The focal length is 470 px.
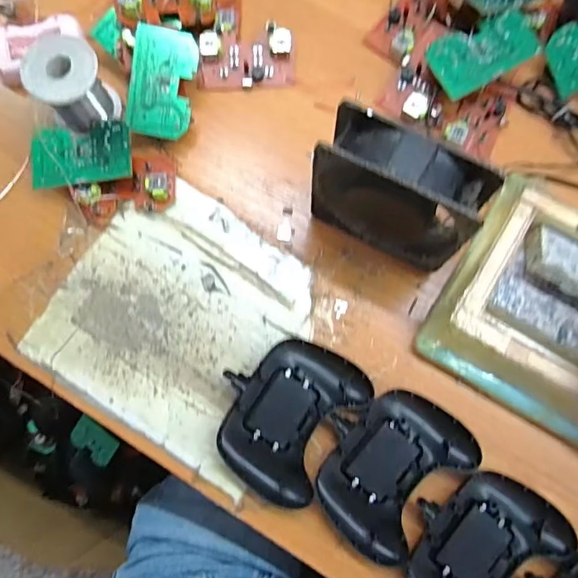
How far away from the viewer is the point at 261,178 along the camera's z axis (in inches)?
17.07

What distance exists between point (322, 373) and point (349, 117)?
19.6cm

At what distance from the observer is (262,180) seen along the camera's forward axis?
43.3cm

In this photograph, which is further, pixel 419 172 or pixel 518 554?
pixel 518 554

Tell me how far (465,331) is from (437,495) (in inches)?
5.08

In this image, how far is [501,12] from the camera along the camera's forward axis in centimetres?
42.8

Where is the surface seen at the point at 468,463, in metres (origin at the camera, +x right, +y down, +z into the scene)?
(0.140, 0.136, 0.361)

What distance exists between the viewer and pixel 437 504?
35.5 cm

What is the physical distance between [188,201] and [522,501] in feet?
1.227

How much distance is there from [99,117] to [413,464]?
1.323 feet

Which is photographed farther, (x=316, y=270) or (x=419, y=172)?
(x=316, y=270)

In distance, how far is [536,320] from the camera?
376 millimetres

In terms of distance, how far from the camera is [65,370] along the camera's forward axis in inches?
15.26

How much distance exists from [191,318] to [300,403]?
0.389 ft

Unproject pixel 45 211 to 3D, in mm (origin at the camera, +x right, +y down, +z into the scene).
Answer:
(-224, -71, 428)

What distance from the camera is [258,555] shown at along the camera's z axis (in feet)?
1.391

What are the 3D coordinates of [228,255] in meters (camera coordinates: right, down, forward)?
(-0.054, -0.029, 0.414)

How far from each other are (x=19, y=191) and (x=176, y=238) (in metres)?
0.159

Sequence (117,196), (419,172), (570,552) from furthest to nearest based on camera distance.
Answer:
(117,196) > (570,552) > (419,172)

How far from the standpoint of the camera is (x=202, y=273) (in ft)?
1.346

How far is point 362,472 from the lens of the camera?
0.362 metres

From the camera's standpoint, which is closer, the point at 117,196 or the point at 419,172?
the point at 419,172

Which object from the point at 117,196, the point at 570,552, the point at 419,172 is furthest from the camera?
the point at 117,196
